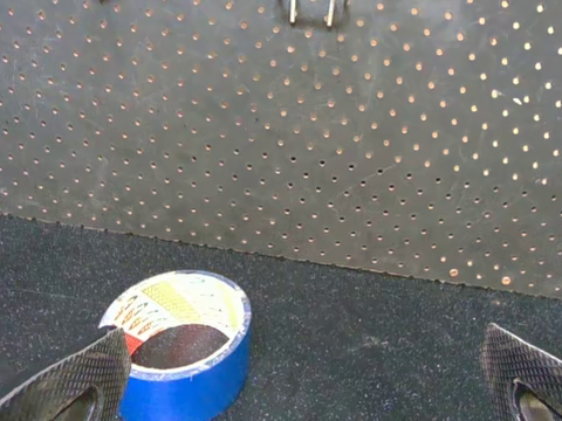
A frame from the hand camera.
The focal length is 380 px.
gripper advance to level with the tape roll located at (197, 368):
7.2 cm
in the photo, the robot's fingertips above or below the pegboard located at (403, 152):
Below
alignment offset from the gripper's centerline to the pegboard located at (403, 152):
Right by 7.9 cm, down by 3.5 cm
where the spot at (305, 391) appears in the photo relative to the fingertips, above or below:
Below
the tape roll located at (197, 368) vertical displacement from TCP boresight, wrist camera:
Down by 10.3 cm
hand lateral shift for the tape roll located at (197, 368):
Left by 6.2 cm
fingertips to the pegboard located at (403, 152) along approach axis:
24.2 cm
